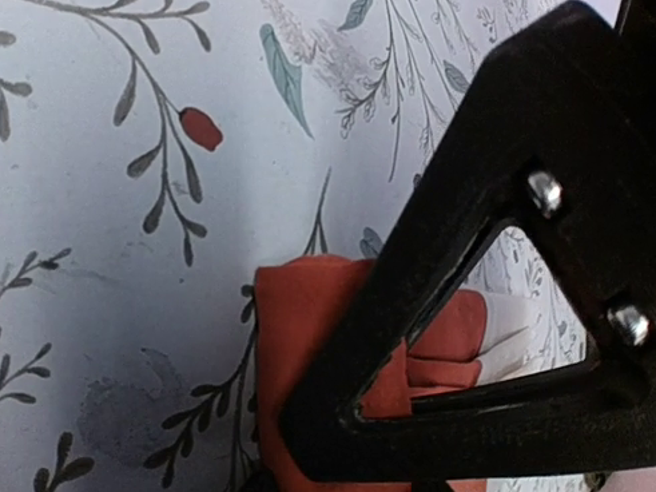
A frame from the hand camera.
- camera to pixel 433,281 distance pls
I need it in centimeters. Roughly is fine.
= 7
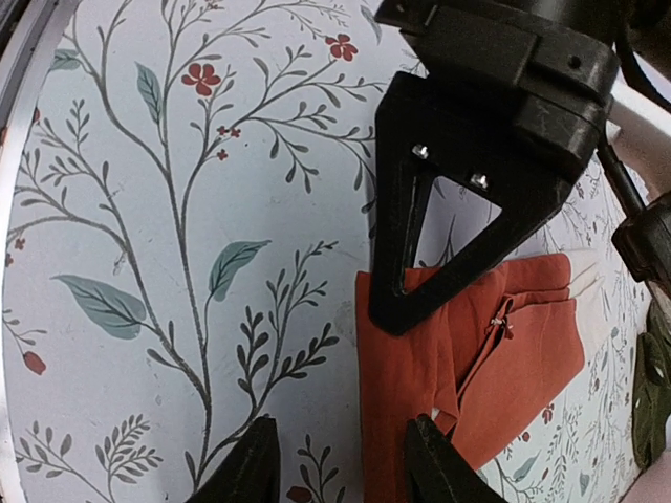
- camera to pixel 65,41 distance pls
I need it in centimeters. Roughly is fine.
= 10
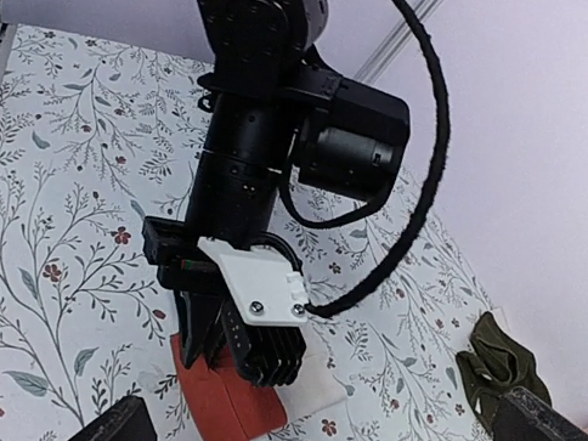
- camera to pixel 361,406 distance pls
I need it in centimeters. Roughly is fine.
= 38
